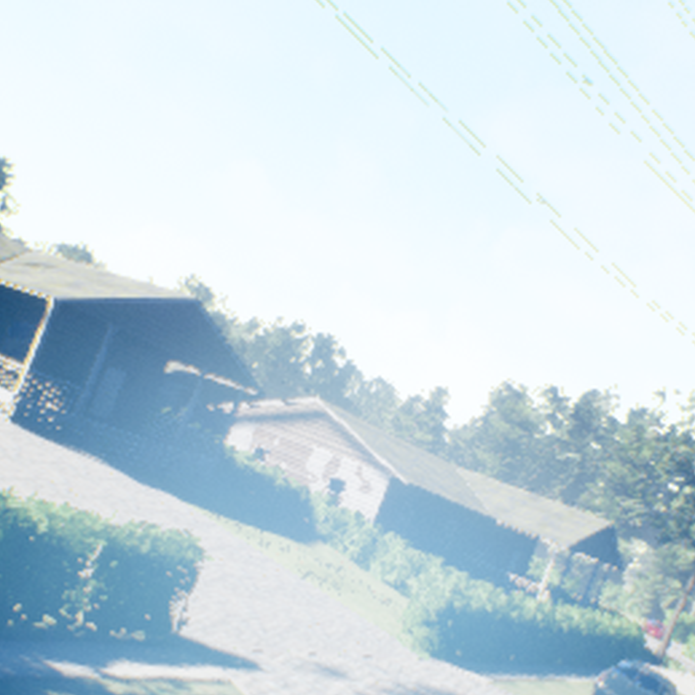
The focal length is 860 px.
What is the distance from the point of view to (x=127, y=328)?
3130 cm

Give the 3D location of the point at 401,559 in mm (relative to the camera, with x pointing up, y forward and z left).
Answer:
(-8765, 33768, -2190)

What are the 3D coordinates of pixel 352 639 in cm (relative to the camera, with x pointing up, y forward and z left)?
(-739, 2057, -14)

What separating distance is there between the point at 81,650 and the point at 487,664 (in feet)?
51.7

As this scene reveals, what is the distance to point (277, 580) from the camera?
76.5 feet

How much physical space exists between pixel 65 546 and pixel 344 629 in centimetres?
1089

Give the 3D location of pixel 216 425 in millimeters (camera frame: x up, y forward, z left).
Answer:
(-4987, 50751, 7729)

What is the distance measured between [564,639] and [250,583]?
14836mm

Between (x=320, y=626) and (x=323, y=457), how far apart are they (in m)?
20.4

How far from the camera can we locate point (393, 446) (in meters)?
43.4

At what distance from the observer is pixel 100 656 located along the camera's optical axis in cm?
1211

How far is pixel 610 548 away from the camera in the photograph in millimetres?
49988

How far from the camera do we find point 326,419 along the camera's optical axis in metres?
41.5

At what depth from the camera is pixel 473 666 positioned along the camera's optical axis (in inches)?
913

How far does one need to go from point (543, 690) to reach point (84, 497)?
13983 millimetres

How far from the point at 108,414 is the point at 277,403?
855cm

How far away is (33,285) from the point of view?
2953cm

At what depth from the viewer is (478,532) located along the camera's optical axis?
4718 cm
